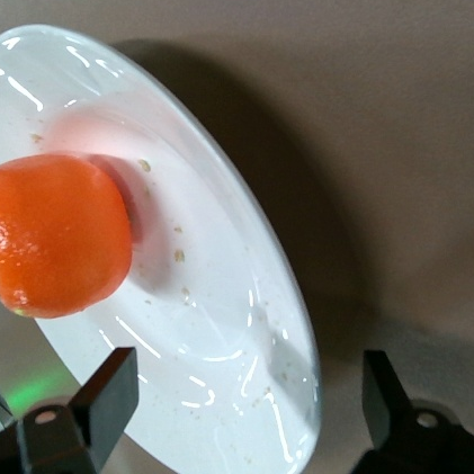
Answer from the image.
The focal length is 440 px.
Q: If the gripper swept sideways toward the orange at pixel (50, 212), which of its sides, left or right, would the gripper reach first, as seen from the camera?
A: right
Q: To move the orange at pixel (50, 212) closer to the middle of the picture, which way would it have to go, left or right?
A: right
